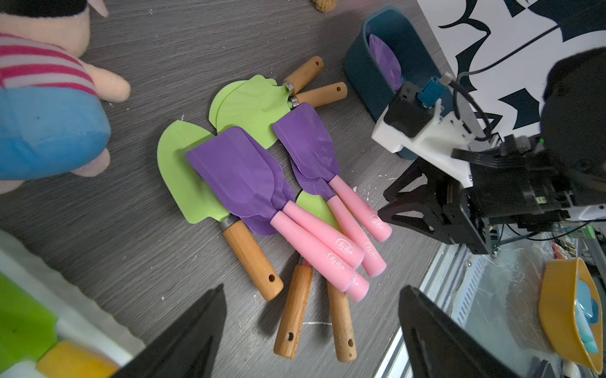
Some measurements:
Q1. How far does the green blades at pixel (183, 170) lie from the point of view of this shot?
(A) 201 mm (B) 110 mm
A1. (A)

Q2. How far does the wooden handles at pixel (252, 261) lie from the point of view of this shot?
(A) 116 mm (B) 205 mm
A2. (B)

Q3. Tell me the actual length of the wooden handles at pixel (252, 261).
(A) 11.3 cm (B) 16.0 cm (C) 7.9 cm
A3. (C)

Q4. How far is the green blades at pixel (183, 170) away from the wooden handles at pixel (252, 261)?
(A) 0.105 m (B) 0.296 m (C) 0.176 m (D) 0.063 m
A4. (A)

